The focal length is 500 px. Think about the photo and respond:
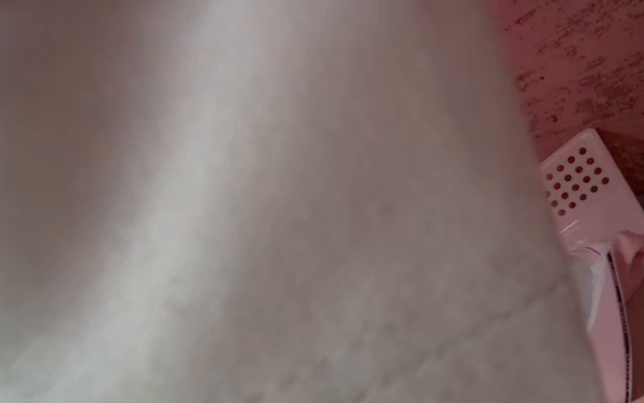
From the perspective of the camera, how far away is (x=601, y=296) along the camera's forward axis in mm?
384

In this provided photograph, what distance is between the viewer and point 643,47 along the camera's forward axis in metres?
0.410

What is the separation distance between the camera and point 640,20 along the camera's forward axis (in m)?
0.397

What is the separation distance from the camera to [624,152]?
501mm

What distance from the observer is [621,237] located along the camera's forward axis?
408mm

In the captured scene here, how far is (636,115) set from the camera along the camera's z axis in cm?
46.1
